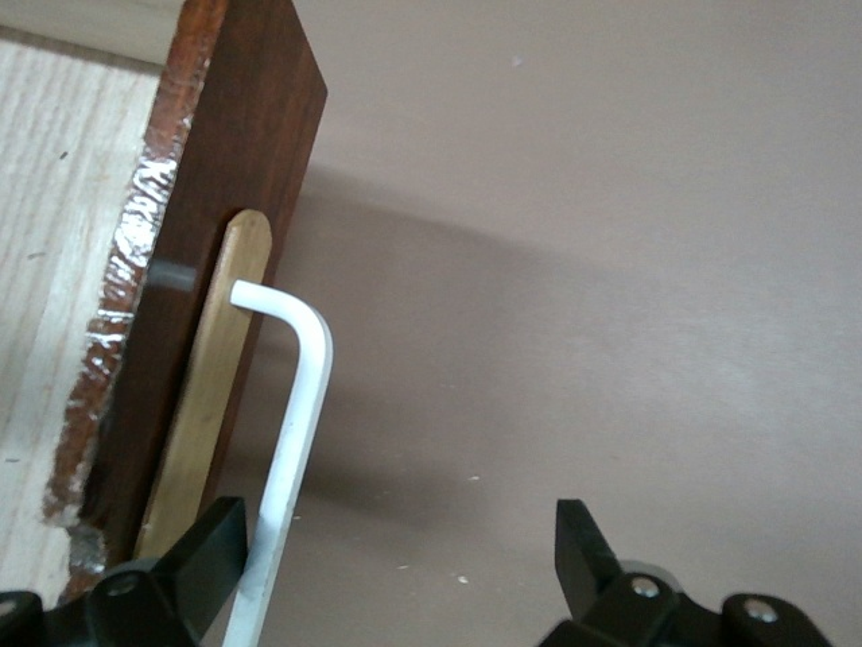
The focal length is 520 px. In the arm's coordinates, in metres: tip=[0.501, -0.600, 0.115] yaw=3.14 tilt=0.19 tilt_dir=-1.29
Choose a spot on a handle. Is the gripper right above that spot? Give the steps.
Handle: pixel (290, 432)
Going straight down, the gripper lands at: (429, 465)
Offset right in the picture ≈ -0.025 m
Offset up in the picture ≈ 0.033 m
Picture right, in the arm's axes = (cos(yaw), sin(yaw)) = (cos(3.14), sin(3.14)) = (-1.000, 0.002)
Picture up, in the arm's axes = (-sin(yaw), cos(yaw)) = (-0.002, -1.000)
Move = offset right × picture right + offset up × picture up = -0.025 × (-1.000, 0.002) + 0.033 × (-0.002, -1.000) = (0.025, -0.033) m
New position = tip + move = (0.501, -0.600) + (0.025, -0.033) = (0.526, -0.633) m
Length of the move = √(0.025² + (-0.033)²) = 0.041 m
Lined up (within 0.02 m)? 0.041 ≥ 0.02, so no
